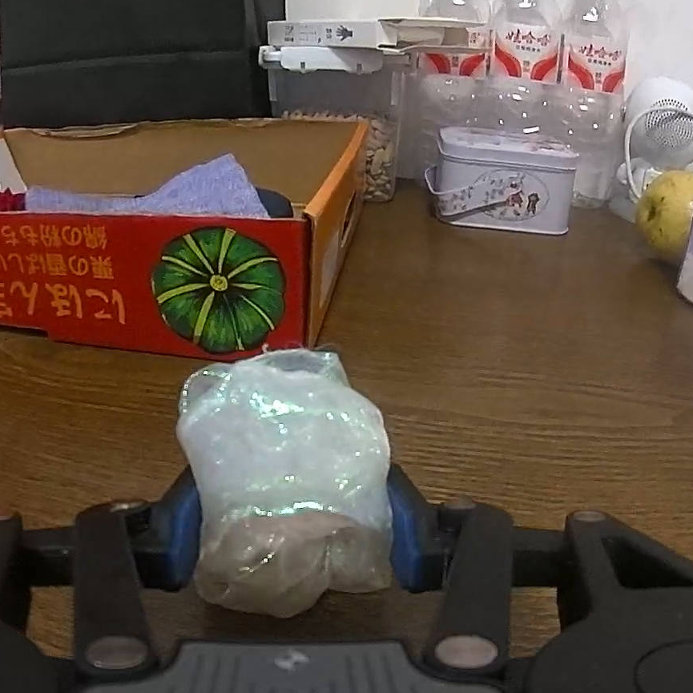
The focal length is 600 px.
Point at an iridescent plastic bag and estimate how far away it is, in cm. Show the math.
Pixel: (290, 454)
Opposite edges: (200, 494), (387, 471)
Apparent size = sqrt((387 - 200)^2 + (494 - 471)^2) = 188 px
Real size ≈ 4.0 cm
Distance from the camera = focal length * real size / apparent size = 600 * 4.0 / 188 = 12.8 cm
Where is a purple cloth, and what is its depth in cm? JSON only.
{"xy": [214, 187], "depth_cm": 32.7}
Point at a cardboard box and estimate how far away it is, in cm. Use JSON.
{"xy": [116, 281], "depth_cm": 25.3}
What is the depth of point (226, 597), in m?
0.118
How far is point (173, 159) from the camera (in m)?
0.451
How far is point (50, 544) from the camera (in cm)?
9.0
